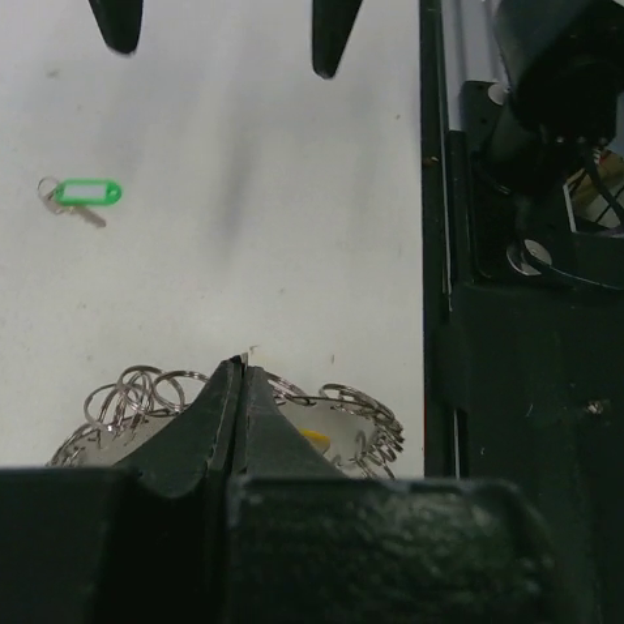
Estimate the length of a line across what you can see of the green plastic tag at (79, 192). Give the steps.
True span ~ 5.1 cm
Edges: (54, 192), (122, 192)
Apparent span = 122 - 54 = 68 px
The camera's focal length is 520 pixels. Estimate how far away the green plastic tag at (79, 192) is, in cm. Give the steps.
Depth = focal length * true span / apparent span = 520 * 5.1 / 68 = 39.0 cm
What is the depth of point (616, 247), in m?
0.36
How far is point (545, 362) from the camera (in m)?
0.32
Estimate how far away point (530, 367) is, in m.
0.32
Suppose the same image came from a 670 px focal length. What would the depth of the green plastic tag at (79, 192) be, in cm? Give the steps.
Depth = focal length * true span / apparent span = 670 * 5.1 / 68 = 50.2 cm
